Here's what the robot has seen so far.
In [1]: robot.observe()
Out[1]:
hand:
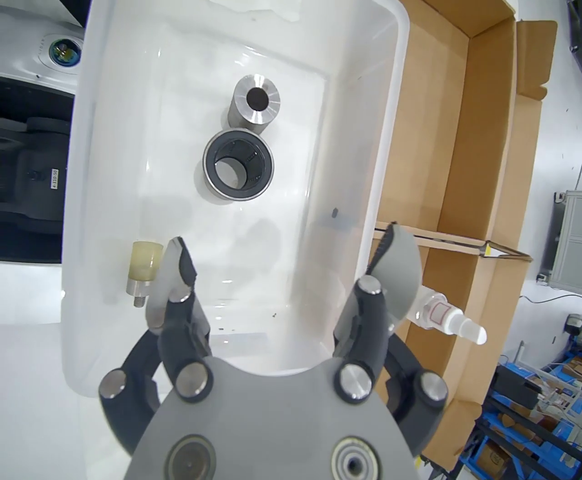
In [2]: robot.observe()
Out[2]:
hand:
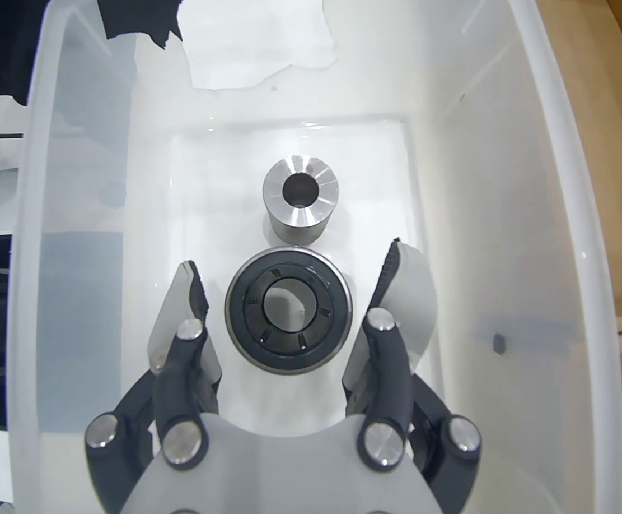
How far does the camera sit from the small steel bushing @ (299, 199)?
13.3 centimeters.

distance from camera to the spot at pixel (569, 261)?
9.7 centimeters.

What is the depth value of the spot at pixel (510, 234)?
12.3 centimeters.

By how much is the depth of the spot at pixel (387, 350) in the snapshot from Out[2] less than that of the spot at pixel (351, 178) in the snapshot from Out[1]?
11.0 centimeters.

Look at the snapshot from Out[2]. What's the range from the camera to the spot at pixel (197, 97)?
16.2 centimeters.

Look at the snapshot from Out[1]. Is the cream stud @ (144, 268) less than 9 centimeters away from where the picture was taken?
No.

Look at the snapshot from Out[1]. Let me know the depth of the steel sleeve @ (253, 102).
17.1 centimeters.

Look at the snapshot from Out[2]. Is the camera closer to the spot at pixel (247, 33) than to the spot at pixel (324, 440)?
No.

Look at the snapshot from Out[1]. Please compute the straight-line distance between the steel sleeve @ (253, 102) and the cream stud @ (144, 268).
17.2 centimeters.

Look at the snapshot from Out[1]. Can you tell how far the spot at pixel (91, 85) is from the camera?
11.0 centimeters.

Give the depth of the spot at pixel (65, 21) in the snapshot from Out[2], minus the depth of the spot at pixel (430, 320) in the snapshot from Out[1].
-10.6 centimeters.

